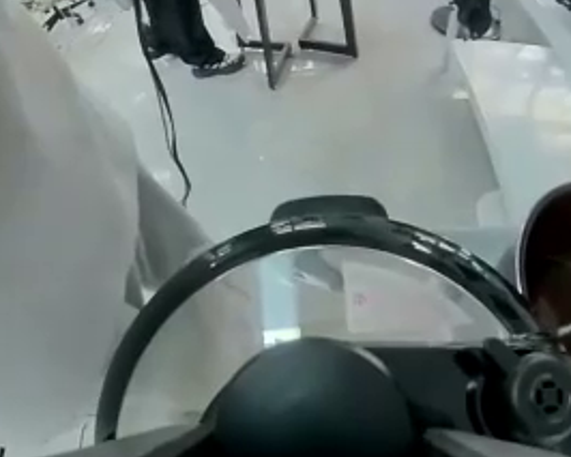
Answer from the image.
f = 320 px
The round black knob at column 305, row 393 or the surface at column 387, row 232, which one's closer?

round black knob at column 305, row 393

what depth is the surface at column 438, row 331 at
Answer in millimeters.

131

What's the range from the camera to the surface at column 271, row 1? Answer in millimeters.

1927

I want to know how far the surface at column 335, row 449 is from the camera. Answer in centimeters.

8.2

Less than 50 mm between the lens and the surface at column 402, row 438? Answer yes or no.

no

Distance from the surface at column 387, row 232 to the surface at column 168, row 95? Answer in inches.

72.2

